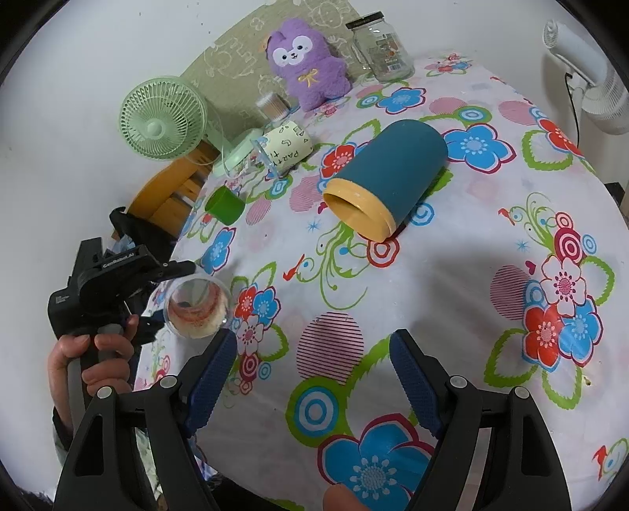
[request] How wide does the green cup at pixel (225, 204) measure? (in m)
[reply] Looks like 0.048 metres.
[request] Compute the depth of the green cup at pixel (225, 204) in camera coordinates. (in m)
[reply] Maybe 0.347 metres.
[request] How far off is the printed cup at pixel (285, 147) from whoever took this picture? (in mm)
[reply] It's about 298 millimetres away.
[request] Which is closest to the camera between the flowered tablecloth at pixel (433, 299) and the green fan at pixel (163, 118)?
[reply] Going with the flowered tablecloth.
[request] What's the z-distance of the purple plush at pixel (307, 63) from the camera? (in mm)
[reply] 347 millimetres or so.
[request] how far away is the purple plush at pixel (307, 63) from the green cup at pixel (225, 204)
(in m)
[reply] Around 0.330 metres, point to point.
